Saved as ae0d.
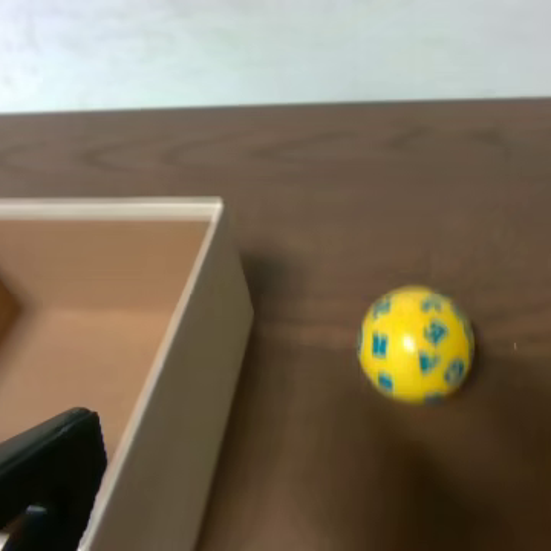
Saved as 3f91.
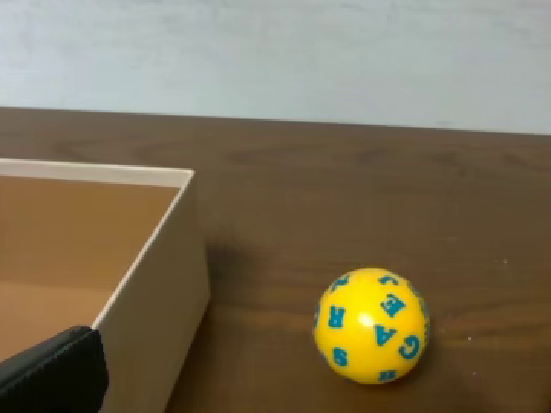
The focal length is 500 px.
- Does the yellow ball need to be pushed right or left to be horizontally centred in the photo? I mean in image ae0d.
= left
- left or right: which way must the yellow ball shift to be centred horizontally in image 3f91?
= left
